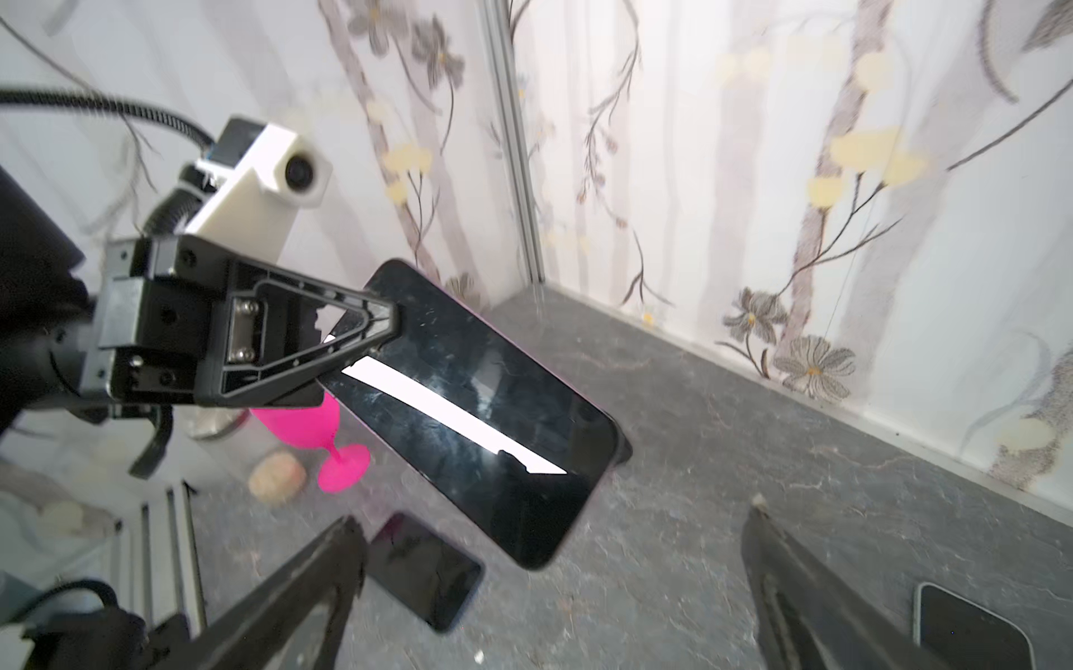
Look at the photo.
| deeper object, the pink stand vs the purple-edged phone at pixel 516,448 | pink stand |
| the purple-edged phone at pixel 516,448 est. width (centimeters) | 7 |
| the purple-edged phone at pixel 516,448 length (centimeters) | 12 |
